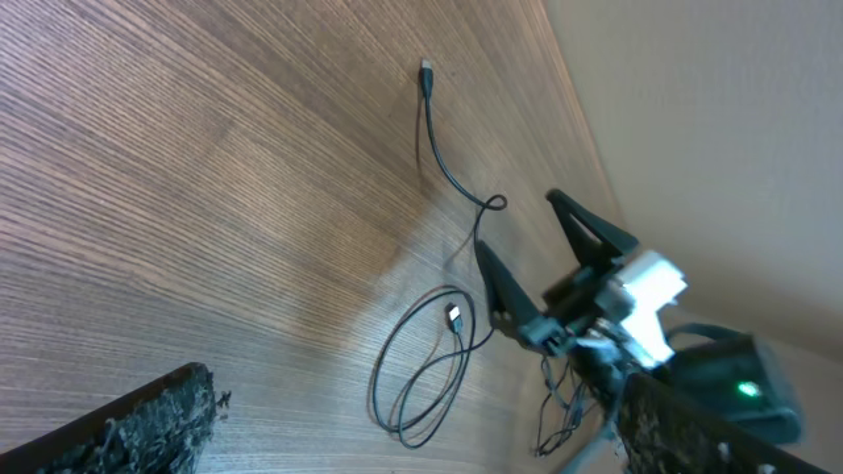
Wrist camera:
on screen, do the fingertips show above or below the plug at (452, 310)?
below
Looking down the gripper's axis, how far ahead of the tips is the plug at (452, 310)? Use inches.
about 11.5 in
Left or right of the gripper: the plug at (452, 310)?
right
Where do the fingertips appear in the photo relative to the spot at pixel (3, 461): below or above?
above
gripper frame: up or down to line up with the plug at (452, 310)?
down
